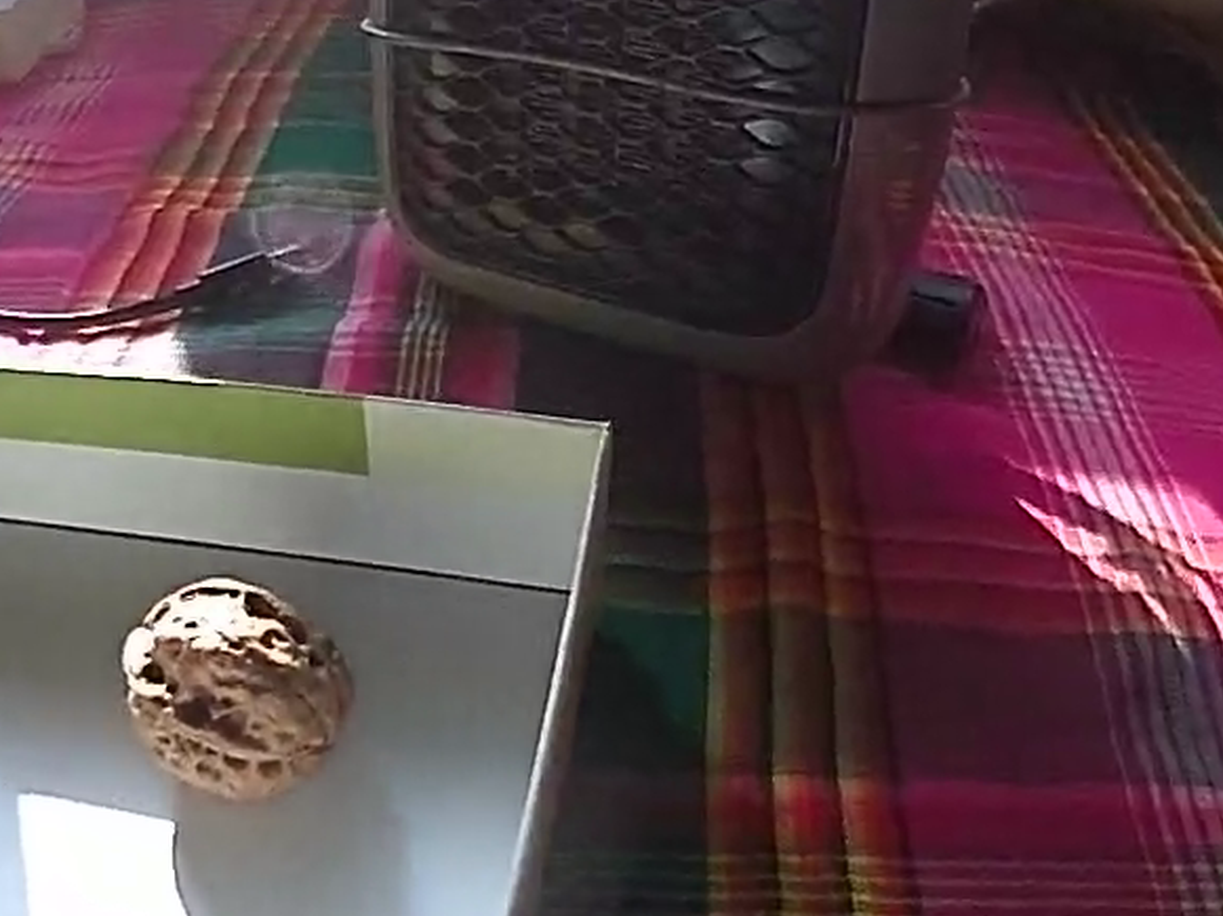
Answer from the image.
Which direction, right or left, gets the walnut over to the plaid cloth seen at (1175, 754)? right
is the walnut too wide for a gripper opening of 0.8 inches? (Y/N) Y
